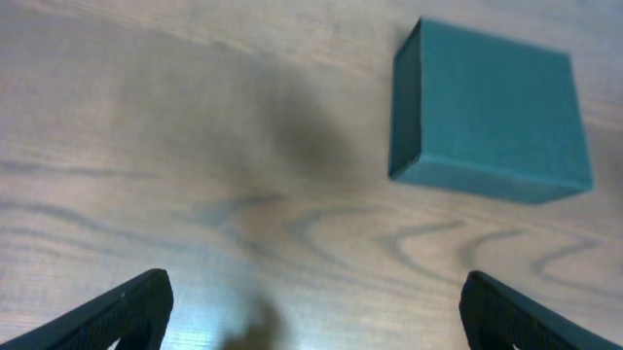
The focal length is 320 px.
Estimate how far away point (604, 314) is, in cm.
38.5
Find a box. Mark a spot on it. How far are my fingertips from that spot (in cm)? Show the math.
Where the fingertips would meet: pixel (310, 287), depth ≈ 9.5 cm
Box: pixel (488, 132), depth ≈ 33.3 cm
Ahead = object depth - fingertip depth = 33.3 - 9.5 = 23.8 cm
Right of the fingertips ≈ 18.6 cm
Down from the fingertips ≈ -7.9 cm
Straight-line distance = sqrt(ahead^2 + right^2 + down^2) = sqrt(23.8^2 + 18.6^2 + (-7.9)^2) = 31.2 cm
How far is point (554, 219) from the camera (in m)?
0.413
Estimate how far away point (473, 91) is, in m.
0.346
